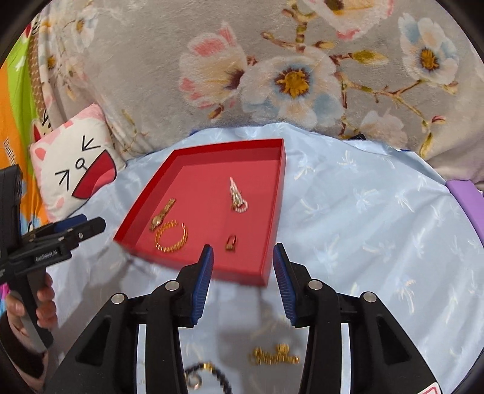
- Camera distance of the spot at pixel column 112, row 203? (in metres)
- Roughly 0.405 metres.
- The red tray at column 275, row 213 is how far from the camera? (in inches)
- Roughly 9.3 inches.
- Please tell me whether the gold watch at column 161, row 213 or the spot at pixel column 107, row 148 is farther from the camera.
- The spot at pixel column 107, row 148.
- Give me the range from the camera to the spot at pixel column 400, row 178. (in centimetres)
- Roughly 25.1 centimetres.
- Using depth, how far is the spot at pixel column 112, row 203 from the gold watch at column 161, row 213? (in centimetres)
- Roughly 21.0 centimetres.
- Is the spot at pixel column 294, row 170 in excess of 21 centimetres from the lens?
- Yes.
